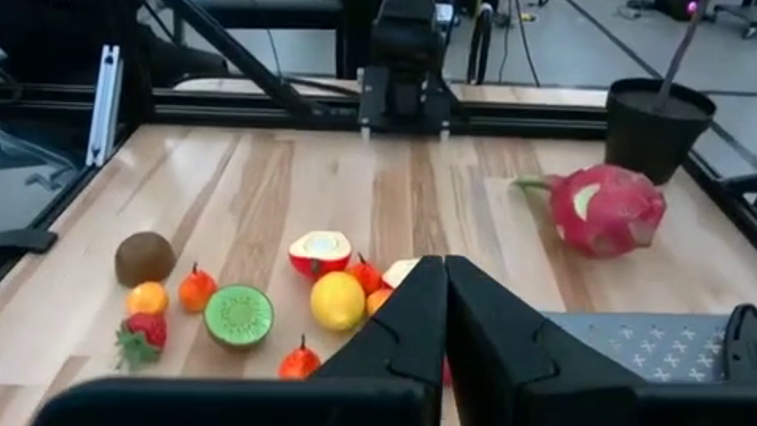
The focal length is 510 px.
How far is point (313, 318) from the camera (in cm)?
42.5
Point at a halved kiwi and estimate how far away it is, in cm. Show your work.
Position in the image: (241, 307)
Edges: (204, 315), (274, 315)
Size in the image = 274 - 204 = 70 px
Actual size ≈ 5.0 cm
Distance = focal length * actual size / size in the image = 510 * 5.0 / 70 = 36.4 cm
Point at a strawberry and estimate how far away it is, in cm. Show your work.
Position in the image: (142, 330)
Edges: (141, 313), (141, 365)
Size in the image = 365 - 313 = 52 px
Actual size ≈ 3.8 cm
Distance = focal length * actual size / size in the image = 510 * 3.8 / 52 = 37.3 cm
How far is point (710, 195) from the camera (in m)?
0.605
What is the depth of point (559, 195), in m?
0.494
